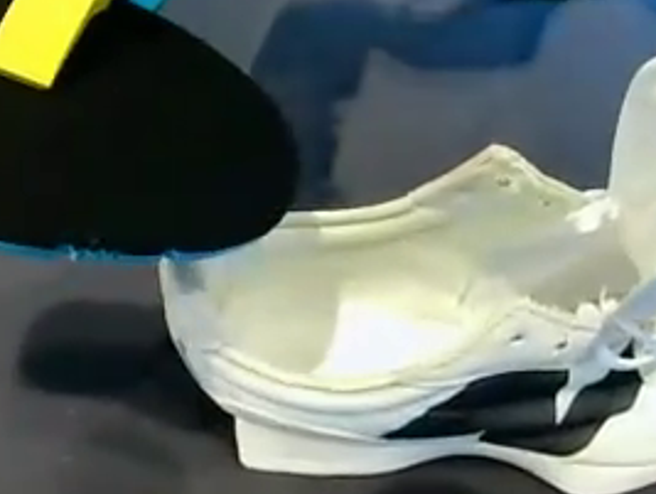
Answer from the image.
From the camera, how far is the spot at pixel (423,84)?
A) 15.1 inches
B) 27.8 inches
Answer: A
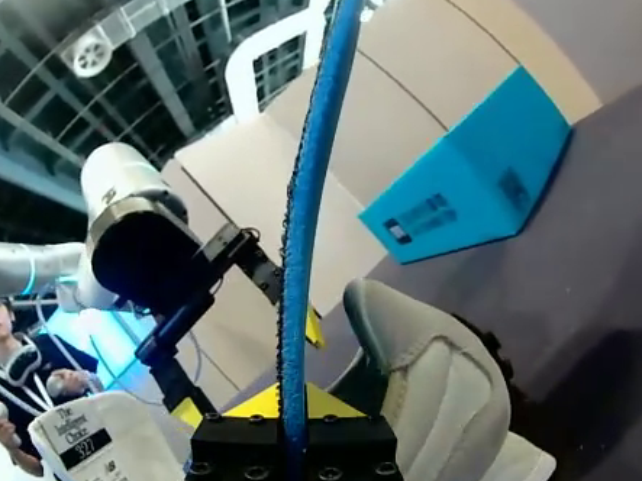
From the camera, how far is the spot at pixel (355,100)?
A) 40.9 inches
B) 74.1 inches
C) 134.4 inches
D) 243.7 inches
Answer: B
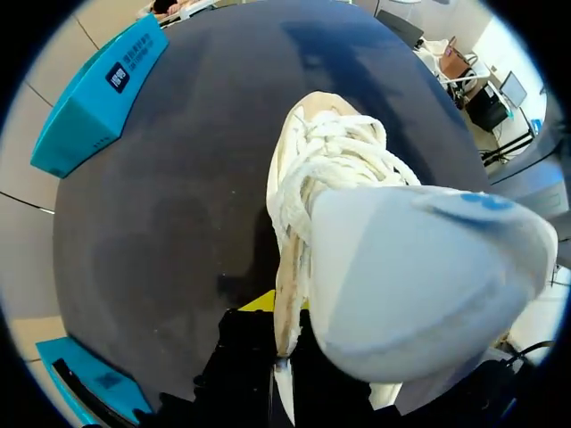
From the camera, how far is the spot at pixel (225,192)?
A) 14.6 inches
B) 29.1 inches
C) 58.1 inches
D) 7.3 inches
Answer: D
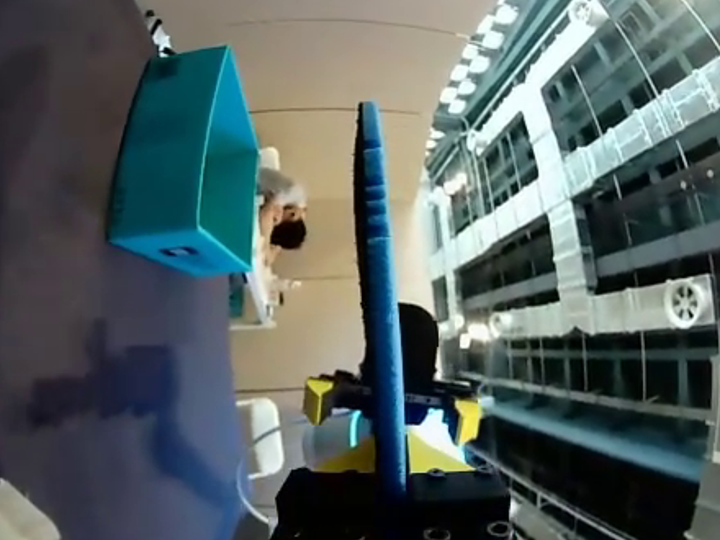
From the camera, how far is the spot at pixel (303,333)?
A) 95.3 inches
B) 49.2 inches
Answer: A
